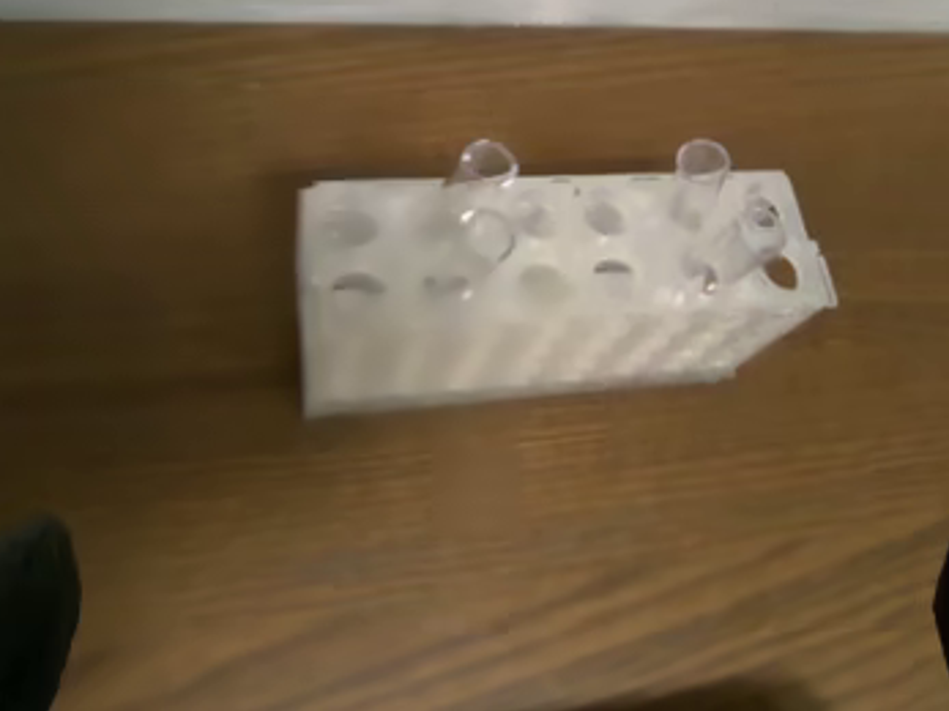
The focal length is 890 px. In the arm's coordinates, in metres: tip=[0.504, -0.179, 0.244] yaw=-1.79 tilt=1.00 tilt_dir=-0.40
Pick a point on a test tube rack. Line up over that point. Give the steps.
Test tube rack: at (583, 318)
Spot straight below the gripper: (348, 677)
Offset right in the image ≈ 0.062 m
Offset up in the image ≈ 0.112 m
Image right, in the arm's axes = (cos(yaw), sin(yaw)) = (cos(-1.79), sin(-1.79)) = (-0.217, -0.976)
Image up, in the arm's axes = (-sin(yaw), cos(yaw)) = (0.976, -0.217)
Move = offset right × image right + offset up × image up = 0.062 × (-0.217, -0.976) + 0.112 × (0.976, -0.217) = (0.096, -0.085) m
Target = tip + move = (0.504, -0.179) + (0.096, -0.085) = (0.600, -0.264) m
Length of the move = √(0.096² + (-0.085)²) = 0.128 m
Lined up before the move (within 0.02 m)? 0.128 ≥ 0.02, so no
